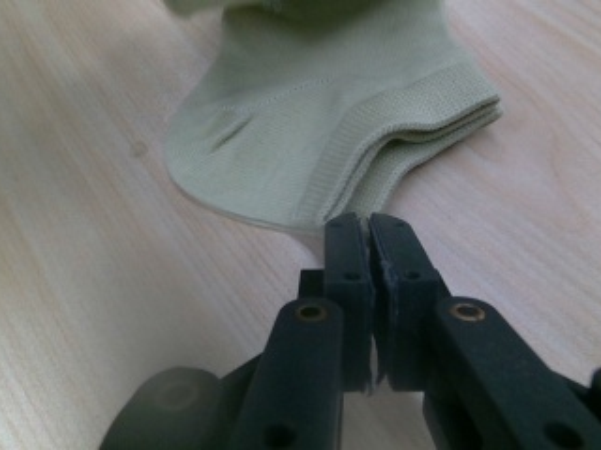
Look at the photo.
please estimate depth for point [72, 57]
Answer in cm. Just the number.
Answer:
15.8
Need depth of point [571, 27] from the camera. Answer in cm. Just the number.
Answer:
13.8
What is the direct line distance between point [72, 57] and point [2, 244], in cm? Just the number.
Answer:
7.5
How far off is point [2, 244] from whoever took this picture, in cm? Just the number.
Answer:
12.8
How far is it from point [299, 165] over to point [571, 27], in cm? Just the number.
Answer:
11.2
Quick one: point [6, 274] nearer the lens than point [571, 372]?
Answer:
Nope
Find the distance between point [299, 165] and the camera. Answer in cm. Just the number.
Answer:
12.1
